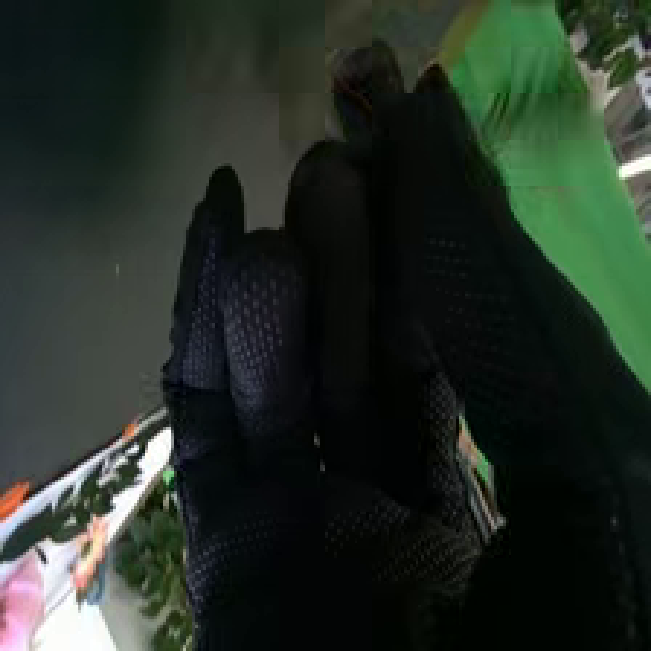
The surface at (82, 576) from the surface at (65, 472), distance, in cm? Don't use digits.
eighteen centimetres
What's the depth of the surface at (123, 600) in this frame, in cm? Don't use digits.
three hundred centimetres
Distance of the surface at (100, 576) from the lens, in cm? Don't use digits.
thirty-five centimetres
How far does the camera sit from the surface at (82, 576), in cm? Don't use digits.
thirty-four centimetres
the depth at the surface at (65, 472), in cm? Don't use digits.
twenty-one centimetres
Give the 3D distance separating the surface at (88, 550) and the surface at (123, 600). Report lengths in cm. Don't use digits.
three hundred forty-two centimetres
Is the surface at (88, 550) more distant from the camera than 68 centimetres?
nope
What distance is the surface at (97, 594) from the camera at, in cm? Don't use digits.
thirty-six centimetres
